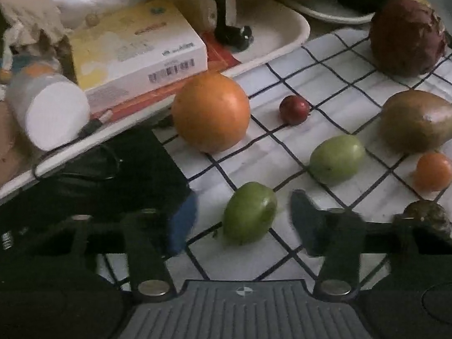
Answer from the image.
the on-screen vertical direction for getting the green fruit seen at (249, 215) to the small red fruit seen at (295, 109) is up
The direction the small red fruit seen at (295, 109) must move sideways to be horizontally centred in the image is left.
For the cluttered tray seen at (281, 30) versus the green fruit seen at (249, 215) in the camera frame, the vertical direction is up.
